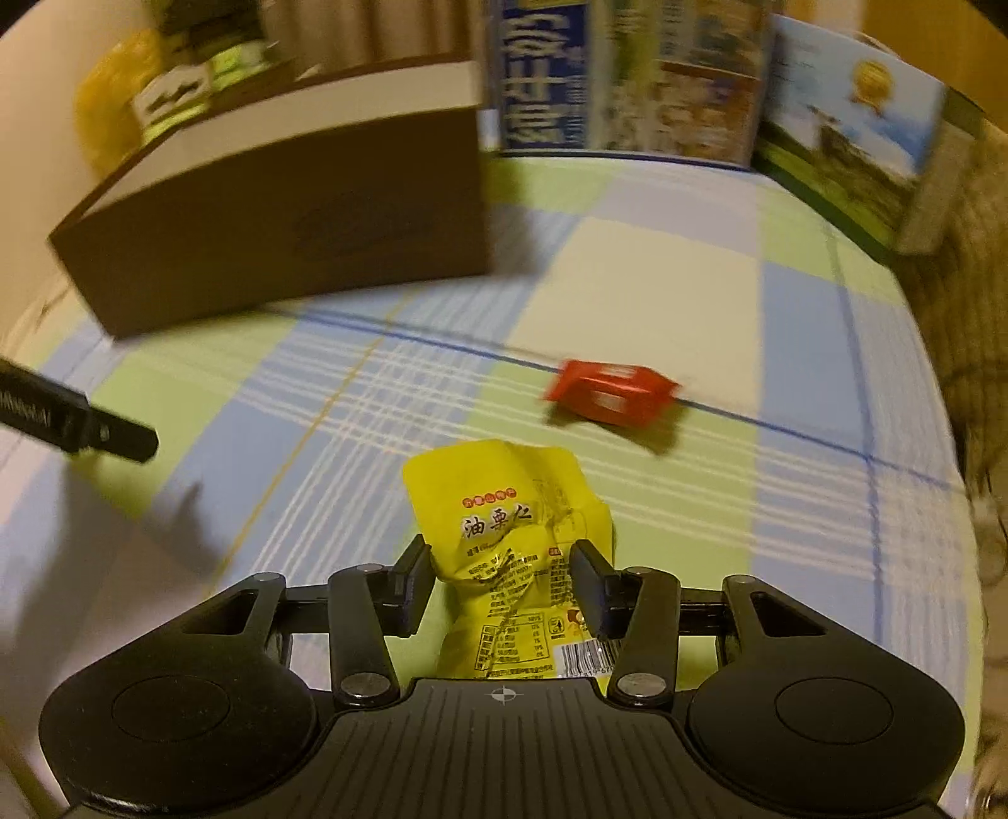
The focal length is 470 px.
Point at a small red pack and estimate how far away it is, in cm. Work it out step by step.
Location: (610, 394)
Endpoints: (551, 386), (671, 401)
Size in the image = sqrt((671 - 551)^2 + (401 - 386)^2) = 121 px
Real size: about 5.7 cm
Depth = focal length * real size / size in the image = 470 * 5.7 / 121 = 22.1 cm
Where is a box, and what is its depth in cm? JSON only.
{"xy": [628, 78], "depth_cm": 34.4}
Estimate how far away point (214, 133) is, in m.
0.363
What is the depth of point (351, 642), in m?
0.068
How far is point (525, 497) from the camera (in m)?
0.141
